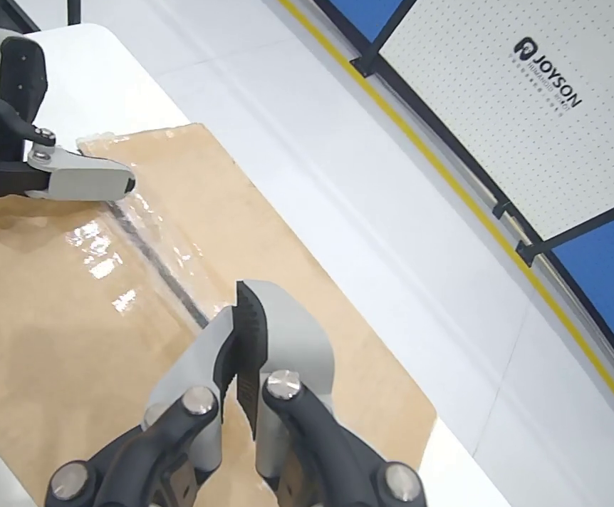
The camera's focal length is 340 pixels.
- Between the point at (479, 287) and the point at (262, 304), which is further from where the shot was taken?
- The point at (479, 287)
- What's the z-distance of the point at (496, 99) from the camera, in meters?
- 2.03 m
- how far the point at (545, 349) from the point at (262, 304)
In meters, please.
- 2.23 m
- the point at (538, 274) or the point at (545, 349) nearer to camera
- The point at (545, 349)
- Estimate depth: the point at (478, 158). In meters, please.
- 2.23 m
